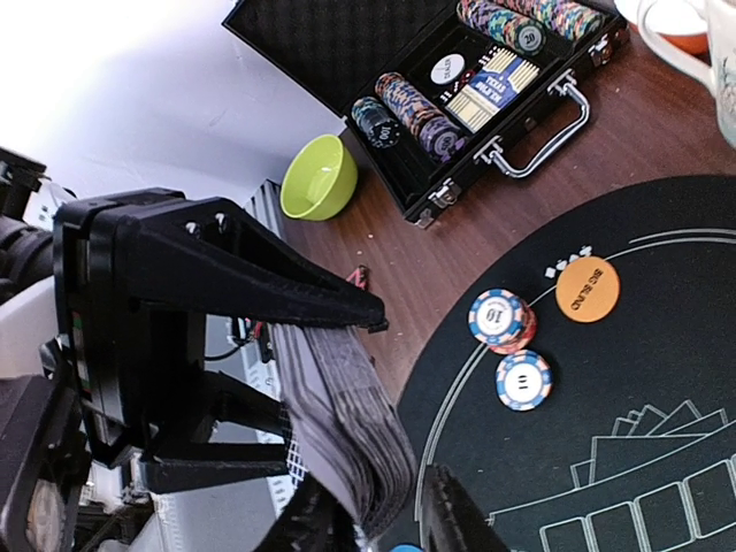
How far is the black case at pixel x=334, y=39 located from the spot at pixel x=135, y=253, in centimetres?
~44.9 cm
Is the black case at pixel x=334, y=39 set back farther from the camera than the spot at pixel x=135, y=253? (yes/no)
yes
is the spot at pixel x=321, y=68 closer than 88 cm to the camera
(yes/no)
yes
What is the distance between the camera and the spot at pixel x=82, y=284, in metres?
~0.094 m
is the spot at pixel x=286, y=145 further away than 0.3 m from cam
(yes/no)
yes
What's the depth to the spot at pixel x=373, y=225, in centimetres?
~43.5 cm
